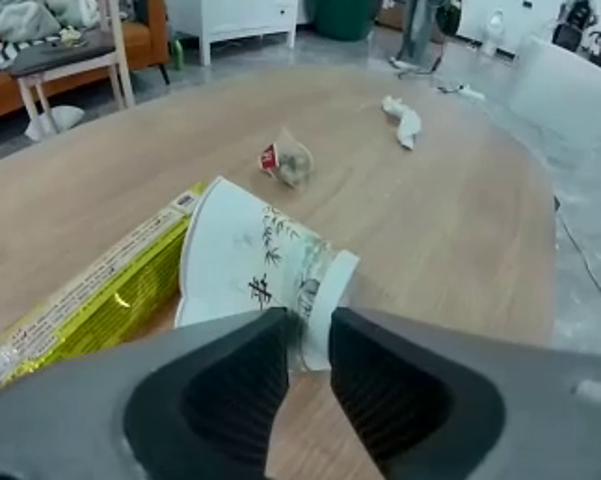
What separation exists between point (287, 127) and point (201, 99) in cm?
13.9

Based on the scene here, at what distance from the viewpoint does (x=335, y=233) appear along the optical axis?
0.730 ft

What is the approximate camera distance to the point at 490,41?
11.486ft

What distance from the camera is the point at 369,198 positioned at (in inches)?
9.96

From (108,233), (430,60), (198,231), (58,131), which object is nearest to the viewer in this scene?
(198,231)

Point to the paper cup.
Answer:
(257,261)

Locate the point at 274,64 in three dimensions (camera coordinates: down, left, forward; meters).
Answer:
(-1.247, 0.197, 1.742)

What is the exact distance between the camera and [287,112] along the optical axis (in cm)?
34.2

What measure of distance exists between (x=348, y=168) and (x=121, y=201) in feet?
0.709

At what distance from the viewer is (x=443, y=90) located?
177.4 centimetres

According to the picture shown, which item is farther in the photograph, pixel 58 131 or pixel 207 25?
pixel 207 25

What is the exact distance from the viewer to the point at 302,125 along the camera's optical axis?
12.75 inches

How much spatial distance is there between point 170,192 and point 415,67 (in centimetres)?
265.1

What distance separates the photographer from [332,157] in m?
0.287

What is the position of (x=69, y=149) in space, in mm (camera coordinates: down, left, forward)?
(-86, 258, 251)

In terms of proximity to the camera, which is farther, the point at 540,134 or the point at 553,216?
the point at 540,134

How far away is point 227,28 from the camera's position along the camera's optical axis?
1549mm

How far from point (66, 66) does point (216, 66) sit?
4.206ft
